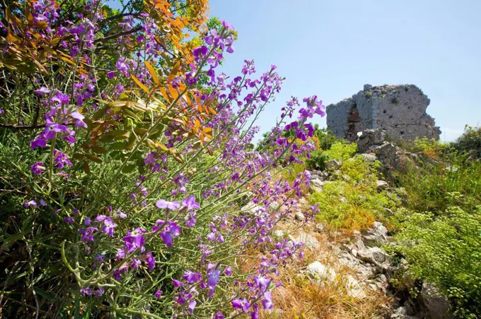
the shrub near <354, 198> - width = 1.0 meters
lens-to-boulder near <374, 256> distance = 2.5 meters
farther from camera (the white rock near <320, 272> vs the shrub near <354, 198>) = The shrub
